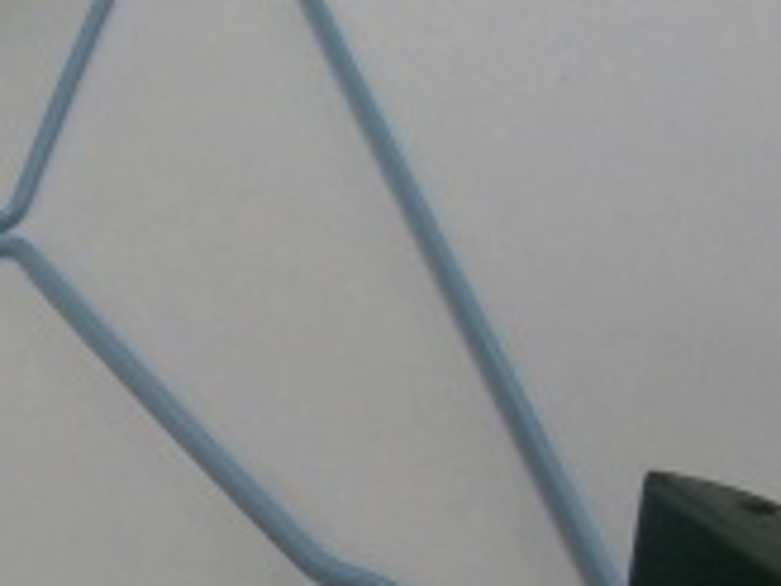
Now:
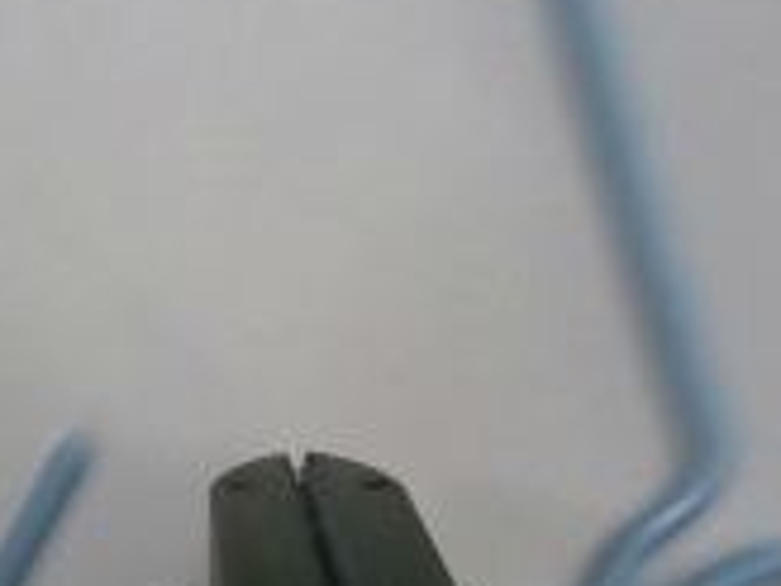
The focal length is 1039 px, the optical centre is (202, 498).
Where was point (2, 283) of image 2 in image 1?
out of view
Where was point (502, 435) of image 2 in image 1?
out of view
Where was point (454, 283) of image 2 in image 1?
out of view
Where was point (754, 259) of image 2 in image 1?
[99, 585]
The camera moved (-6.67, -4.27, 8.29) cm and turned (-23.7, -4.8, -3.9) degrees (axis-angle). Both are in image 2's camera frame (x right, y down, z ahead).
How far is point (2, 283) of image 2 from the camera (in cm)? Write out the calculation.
In image 1: out of view, so can't triangulate
Depth ≈ 14.5 cm
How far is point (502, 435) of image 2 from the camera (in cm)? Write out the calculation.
In image 1: out of view, so can't triangulate
Depth ≈ 12.5 cm
